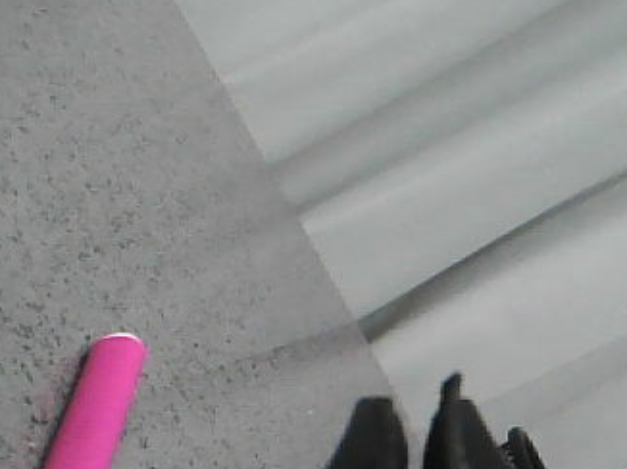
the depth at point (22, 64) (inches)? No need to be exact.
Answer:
That's 14 inches.
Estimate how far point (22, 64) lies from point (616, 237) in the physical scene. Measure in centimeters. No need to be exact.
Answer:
The distance is about 45 centimeters.
